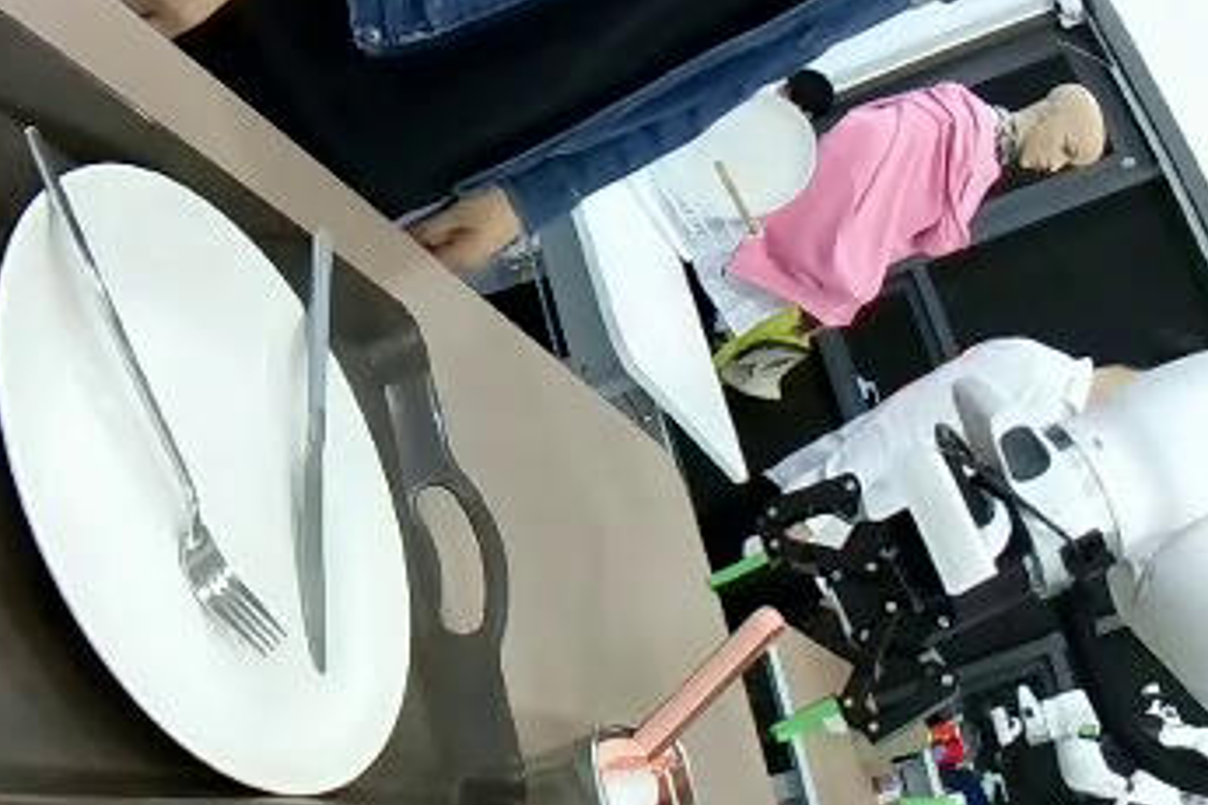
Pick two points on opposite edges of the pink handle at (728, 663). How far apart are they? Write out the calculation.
Physical size ≈ 11.2 cm
Edge pixels: (636, 757), (779, 613)
Size in the image = √((779 - 636)² + (757 - 613)²) = 203 px
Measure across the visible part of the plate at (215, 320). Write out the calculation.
Physical size ≈ 24.7 cm
Edge pixels: (70, 177), (332, 788)
Size in the image = √((332 - 70)² + (788 - 177)²) = 665 px
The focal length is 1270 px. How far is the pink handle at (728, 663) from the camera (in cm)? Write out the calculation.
Distance = focal length × physical size / size in the image = 1270 × 11.2 / 203 = 70.1 cm
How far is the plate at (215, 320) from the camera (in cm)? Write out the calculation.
Distance = focal length × physical size / size in the image = 1270 × 24.7 / 665 = 47.2 cm
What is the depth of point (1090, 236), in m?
4.355
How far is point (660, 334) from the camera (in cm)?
164.2
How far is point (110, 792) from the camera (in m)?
0.368
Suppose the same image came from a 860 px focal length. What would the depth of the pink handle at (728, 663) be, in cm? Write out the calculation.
Distance = focal length × physical size / size in the image = 860 × 11.2 / 203 = 47.4 cm
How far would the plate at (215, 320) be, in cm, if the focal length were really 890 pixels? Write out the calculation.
Distance = focal length × physical size / size in the image = 890 × 24.7 / 665 = 33.1 cm
